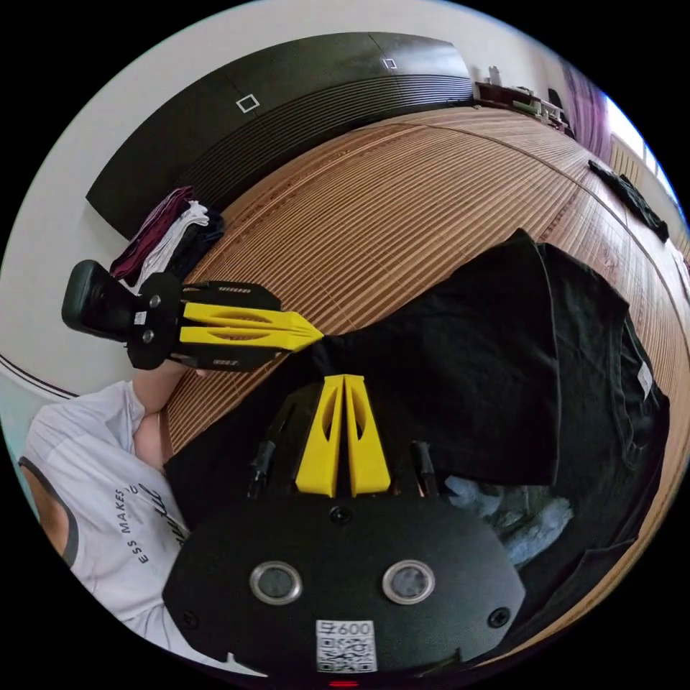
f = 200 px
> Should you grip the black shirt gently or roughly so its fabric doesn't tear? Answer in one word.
Gently
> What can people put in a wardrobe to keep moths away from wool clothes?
Cedar blocks or lavender
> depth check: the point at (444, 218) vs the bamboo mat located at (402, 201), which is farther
The bamboo mat located at (402, 201)
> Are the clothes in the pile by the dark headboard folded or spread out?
Folded
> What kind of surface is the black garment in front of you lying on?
A brown slatted mat
